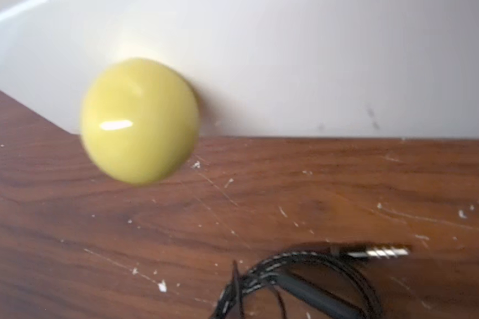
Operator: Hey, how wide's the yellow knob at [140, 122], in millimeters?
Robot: Roughly 28 mm.
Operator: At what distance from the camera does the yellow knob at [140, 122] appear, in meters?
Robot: Around 0.085 m.
